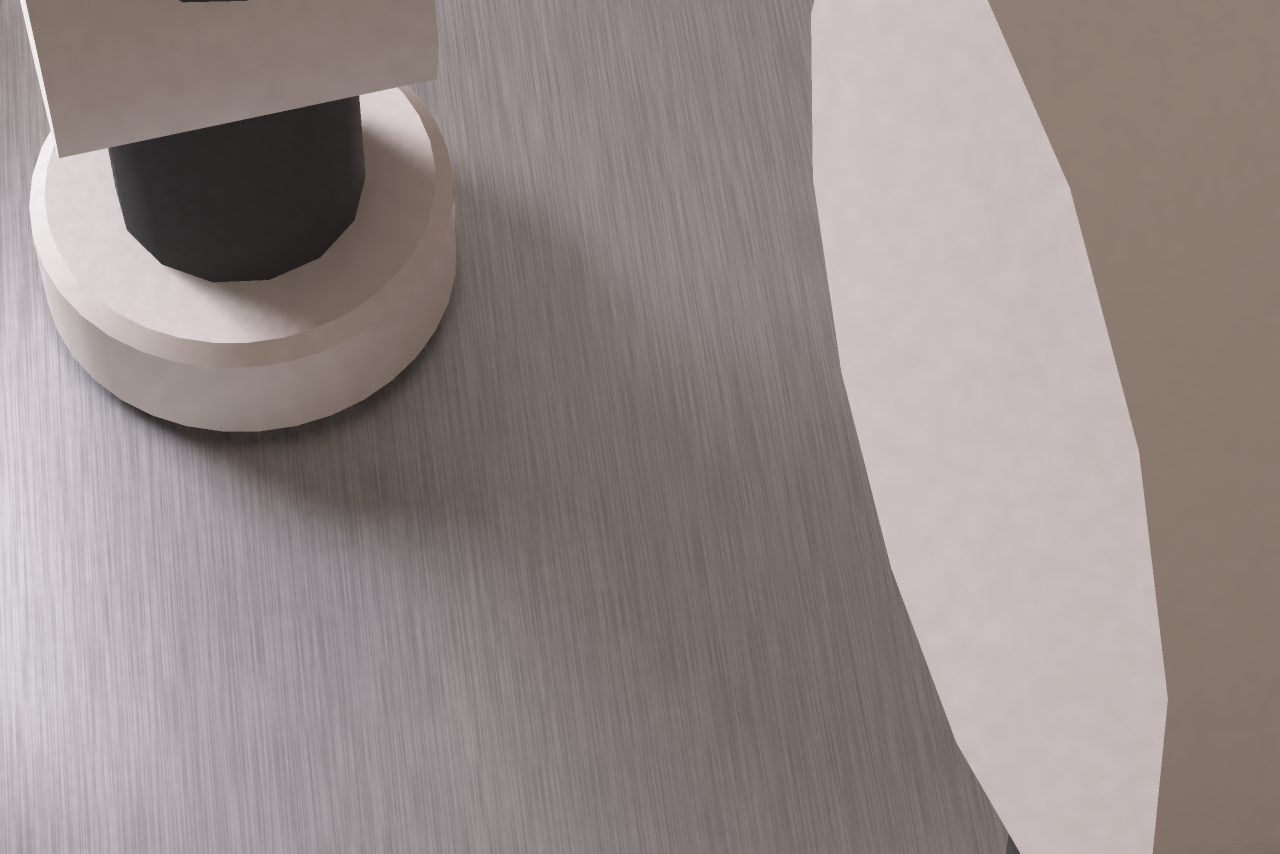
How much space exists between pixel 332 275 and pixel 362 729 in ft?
0.342

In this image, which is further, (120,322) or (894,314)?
(120,322)

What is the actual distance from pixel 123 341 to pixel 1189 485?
1.906 feet

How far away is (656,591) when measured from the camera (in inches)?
30.46

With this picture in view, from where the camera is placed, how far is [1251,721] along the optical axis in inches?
8.55

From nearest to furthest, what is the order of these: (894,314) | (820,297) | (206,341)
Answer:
(894,314) → (206,341) → (820,297)

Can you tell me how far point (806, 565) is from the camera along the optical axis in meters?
0.778

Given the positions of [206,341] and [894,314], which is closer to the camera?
[894,314]

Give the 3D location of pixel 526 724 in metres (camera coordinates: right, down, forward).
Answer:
(-0.025, 0.066, 0.755)

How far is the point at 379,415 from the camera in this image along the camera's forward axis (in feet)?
2.616

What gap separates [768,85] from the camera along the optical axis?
85.2 cm

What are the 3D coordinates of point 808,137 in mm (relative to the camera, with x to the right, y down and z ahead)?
(42, -72, 844)

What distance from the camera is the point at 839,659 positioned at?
0.765m

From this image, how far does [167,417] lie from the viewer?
0.790 m

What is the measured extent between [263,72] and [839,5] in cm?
45.6

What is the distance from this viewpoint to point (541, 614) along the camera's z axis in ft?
2.526

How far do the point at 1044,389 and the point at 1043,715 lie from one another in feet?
0.098

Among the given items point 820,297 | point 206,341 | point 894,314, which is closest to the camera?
point 894,314

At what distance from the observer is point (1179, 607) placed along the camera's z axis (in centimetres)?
21.1

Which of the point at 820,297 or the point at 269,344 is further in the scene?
the point at 820,297

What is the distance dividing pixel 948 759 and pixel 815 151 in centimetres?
49.2

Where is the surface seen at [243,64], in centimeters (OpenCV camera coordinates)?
(-8.1, -7.4, 69.7)

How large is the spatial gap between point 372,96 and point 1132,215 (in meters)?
0.605
